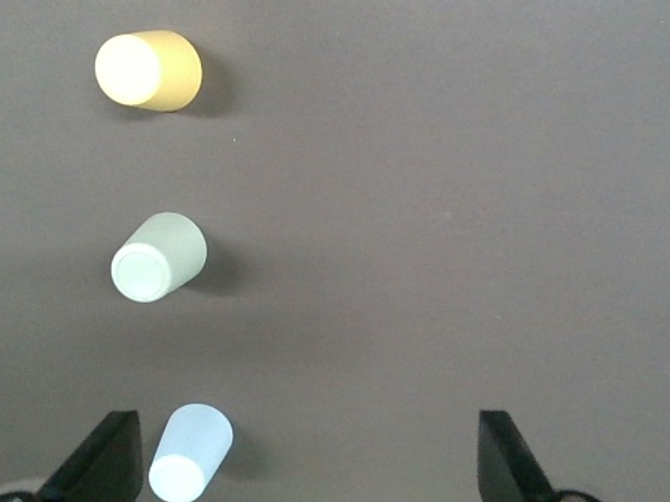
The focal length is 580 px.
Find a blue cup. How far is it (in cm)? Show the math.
Position in the image: (191, 453)
Edges: (165, 501), (212, 407)
Apparent size = sqrt((212 - 165)^2 + (501 - 407)^2) = 105 px
Real size: about 10.8 cm
Distance = focal length * real size / apparent size = 580 * 10.8 / 105 = 59.7 cm
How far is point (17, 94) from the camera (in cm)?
56.5
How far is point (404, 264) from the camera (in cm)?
59.0
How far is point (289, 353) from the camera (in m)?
0.624
